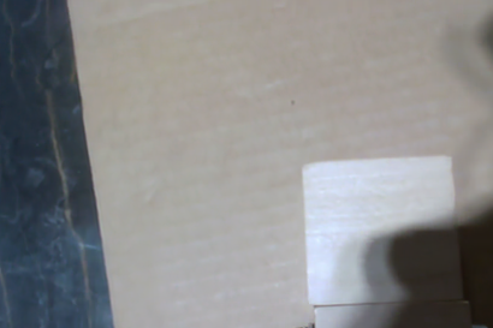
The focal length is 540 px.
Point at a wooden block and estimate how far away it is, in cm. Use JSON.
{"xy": [382, 248], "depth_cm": 17.6}
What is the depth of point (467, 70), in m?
0.23
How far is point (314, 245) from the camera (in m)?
0.18
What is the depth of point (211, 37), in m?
0.24
